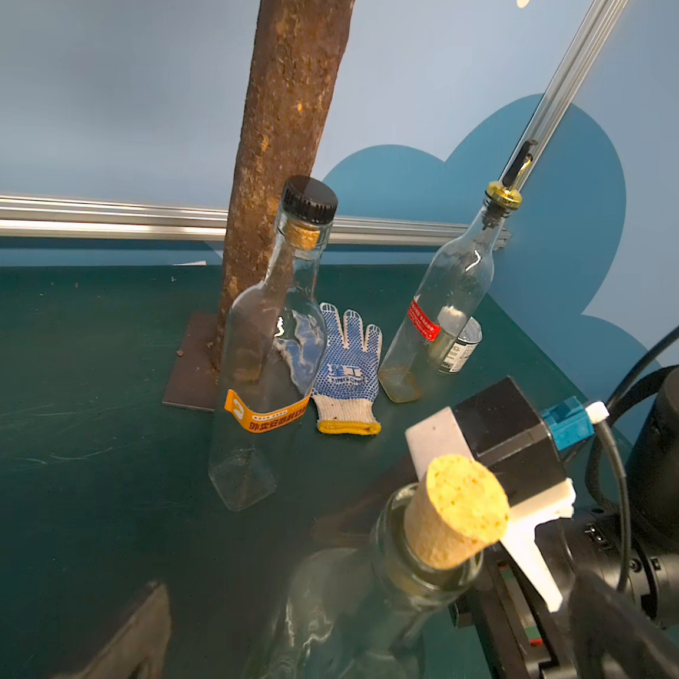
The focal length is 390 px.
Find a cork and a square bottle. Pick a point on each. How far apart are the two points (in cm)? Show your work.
Cork: pixel (460, 522), depth ≈ 11.2 cm
Square bottle: pixel (267, 352), depth ≈ 24.1 cm
Gap across the image ≈ 9.9 cm
Depth gap = 24.1 - 11.2 = 12.9 cm
Total distance = √(gap across the image² + depth gap²) = √(9.9² + 12.9²) = 16.3 cm
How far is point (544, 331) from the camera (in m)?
0.76
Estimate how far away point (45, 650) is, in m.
0.25
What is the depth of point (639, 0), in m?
0.58
